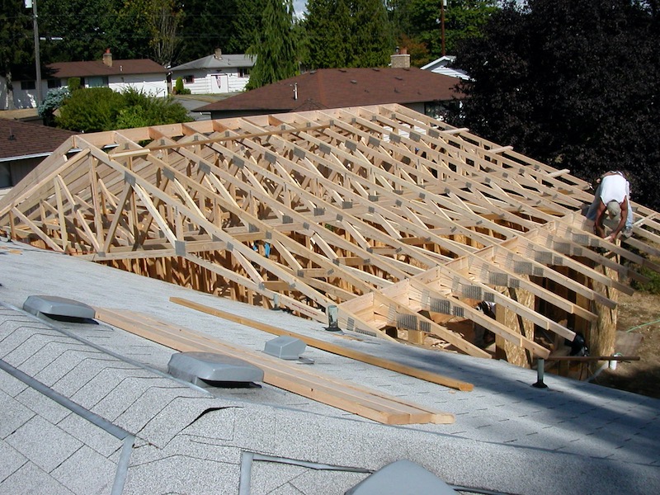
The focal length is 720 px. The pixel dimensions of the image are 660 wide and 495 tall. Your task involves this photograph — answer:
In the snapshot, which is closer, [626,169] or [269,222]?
[269,222]

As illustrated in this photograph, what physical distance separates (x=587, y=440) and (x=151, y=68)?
57140mm

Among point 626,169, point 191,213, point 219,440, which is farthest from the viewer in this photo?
point 626,169

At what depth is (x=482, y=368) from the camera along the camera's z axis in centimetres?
636

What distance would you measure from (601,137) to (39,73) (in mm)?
32902

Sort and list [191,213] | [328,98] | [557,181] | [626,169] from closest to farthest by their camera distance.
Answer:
[191,213] < [557,181] < [626,169] < [328,98]

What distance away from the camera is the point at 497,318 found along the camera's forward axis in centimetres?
977

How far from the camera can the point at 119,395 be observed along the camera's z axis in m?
2.99

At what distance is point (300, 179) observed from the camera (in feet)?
46.5

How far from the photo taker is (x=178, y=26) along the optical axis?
7312 cm

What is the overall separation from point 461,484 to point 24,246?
9416 millimetres

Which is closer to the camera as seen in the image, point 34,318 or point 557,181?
point 34,318

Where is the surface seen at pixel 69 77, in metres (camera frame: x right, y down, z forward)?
(-19.41, -12.64, 53.56)

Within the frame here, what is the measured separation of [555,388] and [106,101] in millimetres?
30365

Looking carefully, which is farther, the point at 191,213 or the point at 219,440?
the point at 191,213

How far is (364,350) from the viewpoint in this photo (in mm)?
6328

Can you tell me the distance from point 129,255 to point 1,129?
33.9 feet

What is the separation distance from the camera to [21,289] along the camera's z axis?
609 centimetres

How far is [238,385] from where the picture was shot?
11.2 ft

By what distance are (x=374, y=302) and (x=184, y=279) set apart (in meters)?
5.08

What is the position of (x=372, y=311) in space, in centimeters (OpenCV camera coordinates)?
(48, 72, 810)

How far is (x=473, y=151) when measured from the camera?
14953mm

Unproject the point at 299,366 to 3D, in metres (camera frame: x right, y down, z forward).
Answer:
(-0.21, 0.81, 4.87)
